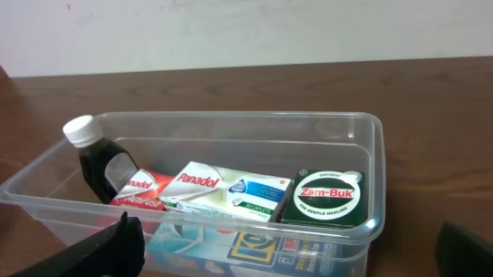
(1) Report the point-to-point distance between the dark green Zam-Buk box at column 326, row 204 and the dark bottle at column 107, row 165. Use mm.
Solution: 236 millimeters.
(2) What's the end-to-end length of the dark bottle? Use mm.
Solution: 84 millimeters.
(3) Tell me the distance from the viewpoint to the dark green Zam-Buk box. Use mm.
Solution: 240 millimeters.
